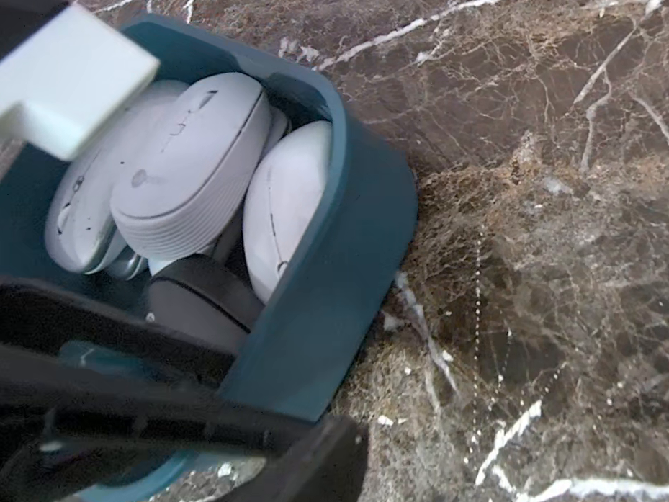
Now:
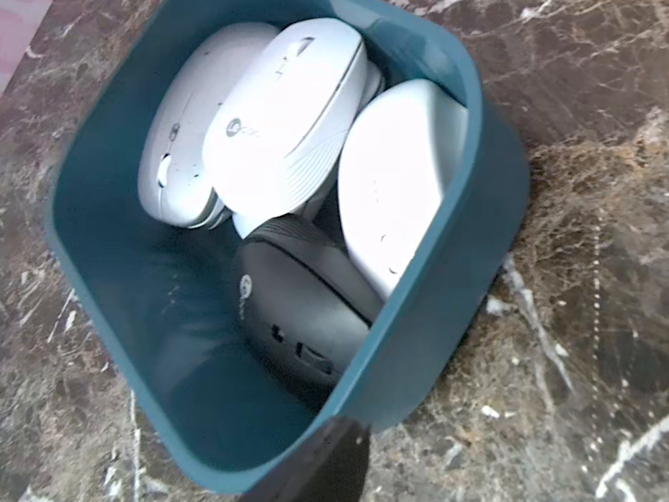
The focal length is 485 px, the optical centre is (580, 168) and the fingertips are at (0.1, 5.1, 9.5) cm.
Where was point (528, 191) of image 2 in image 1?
[416, 214]
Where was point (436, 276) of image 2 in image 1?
[309, 297]
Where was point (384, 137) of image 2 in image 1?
[283, 176]
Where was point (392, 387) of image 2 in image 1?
[282, 406]
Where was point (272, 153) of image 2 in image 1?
[175, 199]
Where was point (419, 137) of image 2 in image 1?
[312, 174]
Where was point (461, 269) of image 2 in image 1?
[342, 290]
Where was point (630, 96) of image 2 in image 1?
[507, 123]
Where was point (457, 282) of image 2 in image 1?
[339, 302]
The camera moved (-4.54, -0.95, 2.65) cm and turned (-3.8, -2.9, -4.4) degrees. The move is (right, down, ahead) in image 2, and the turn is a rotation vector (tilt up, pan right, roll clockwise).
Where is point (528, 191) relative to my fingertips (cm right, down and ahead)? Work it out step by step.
Same point in image 1: (416, 214)
Lens distortion: small
Corrected for the turn = (416, 214) rotated by (3.8, 2.9, 4.4) degrees = (442, 170)
Disparity in x = 442 - 528 = -86 px
Pixels from centre = 442 - 580 = -138 px
Depth = (focal length · move right - pixels from centre · move ahead) / disparity = (485 · (-4.54) - (-138) · 2.65) / (-86) = (-2201.9 - (-365.7)) / (-86) = -1836.2 / (-86) = 21.4 cm
Right of the camera = (x - centre x) · depth / focal length = (528 - 580) · 21.4 / 485 = -2.3 cm
Down from the camera = (y - centre y) · depth / focal length = (191 - 168) · 21.4 / 485 = 1.0 cm
From the fingertips = (right, down, depth) - fingertips = (-2.3, 1.0, 21.4) - (0.1, 5.1, 9.5) = (-2.4, -4.1, 11.9) cm
Would closing now pinch that exact spot? no
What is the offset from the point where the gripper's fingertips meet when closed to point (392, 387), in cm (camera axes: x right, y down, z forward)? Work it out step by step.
Same point in image 1: (282, 406)
Lens distortion: small
Corrected for the turn = (282, 406) rotated by (3.8, 2.9, 4.4) degrees = (307, 340)
Disparity in x = 307 - 392 = -85 px
Pixels from centre = 307 - 580 = -273 px
Depth = (focal length · move right - pixels from centre · move ahead) / disparity = (485 · (-4.54) - (-273) · 2.65) / (-85) = (-2201.9 - (-723.45)) / (-85) = -1478.45 / (-85) = 17.4 cm
Right of the camera ≈ -6.8 cm
Down from the camera ≈ 7.4 cm
From the fingertips = (right, down, depth) - fingertips = (-6.8, 7.4, 17.4) - (0.1, 5.1, 9.5) = (-6.9, 2.3, 7.9) cm
Would closing now pinch that exact spot? no
